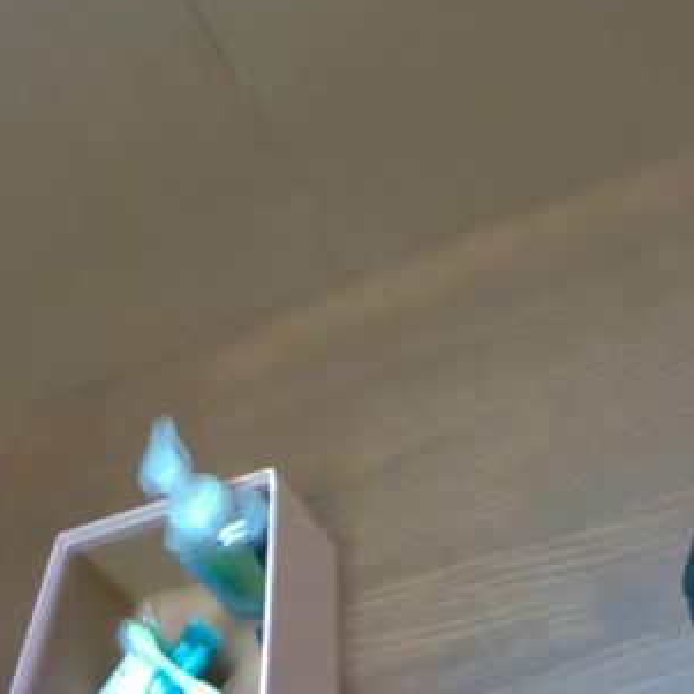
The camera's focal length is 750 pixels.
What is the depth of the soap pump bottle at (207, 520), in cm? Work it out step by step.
Physical size ≈ 6.1 cm
Edge pixels: (175, 552), (239, 489)
Size in the image = sqrt((239 - 175)^2 + (552 - 489)^2) = 90 px
Depth = focal length * physical size / size in the image = 750 * 6.1 / 90 = 50.8 cm
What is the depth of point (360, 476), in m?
0.62
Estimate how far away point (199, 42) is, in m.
0.67
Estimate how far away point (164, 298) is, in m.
0.84
